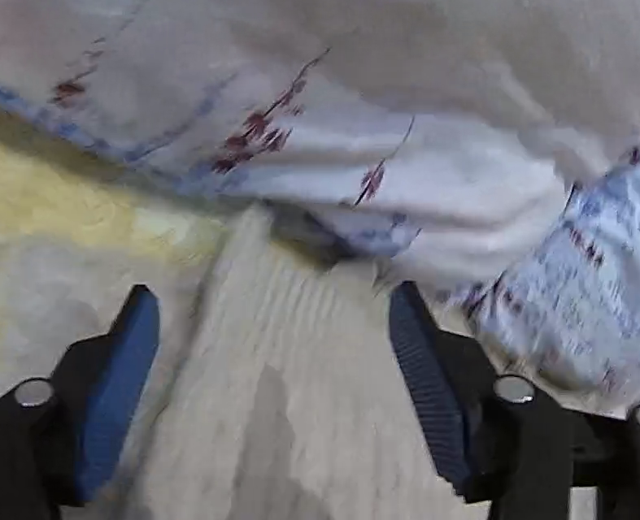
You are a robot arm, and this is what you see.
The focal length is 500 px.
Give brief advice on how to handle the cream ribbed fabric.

pinch a fold gently and lift slowly

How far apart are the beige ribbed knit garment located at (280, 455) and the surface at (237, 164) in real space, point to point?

I get 115 millimeters.

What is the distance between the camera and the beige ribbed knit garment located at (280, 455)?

The beige ribbed knit garment located at (280, 455) sits about 188 millimeters away.

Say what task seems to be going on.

picking up or sorting fabric items

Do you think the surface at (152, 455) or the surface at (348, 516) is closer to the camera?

I'd say the surface at (152, 455).

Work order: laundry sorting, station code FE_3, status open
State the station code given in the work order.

The station code is FE_3.

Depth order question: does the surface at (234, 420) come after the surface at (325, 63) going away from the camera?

yes

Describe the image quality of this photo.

The photo is somewhat soft and blurry, with little fine detail.

